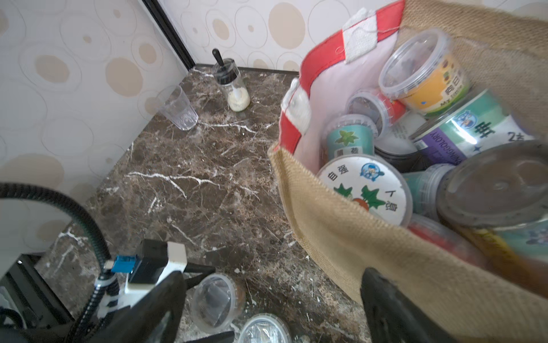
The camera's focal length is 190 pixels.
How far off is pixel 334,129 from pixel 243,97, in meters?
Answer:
About 0.345 meters.
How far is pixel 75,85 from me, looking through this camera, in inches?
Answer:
About 20.1 inches.
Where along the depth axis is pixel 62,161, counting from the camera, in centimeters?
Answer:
About 52.2 centimeters.
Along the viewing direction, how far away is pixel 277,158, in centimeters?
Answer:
About 14.2 centimeters.
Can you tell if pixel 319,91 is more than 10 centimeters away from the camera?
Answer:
Yes.
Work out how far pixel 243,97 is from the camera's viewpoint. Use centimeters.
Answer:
About 52.0 centimeters.
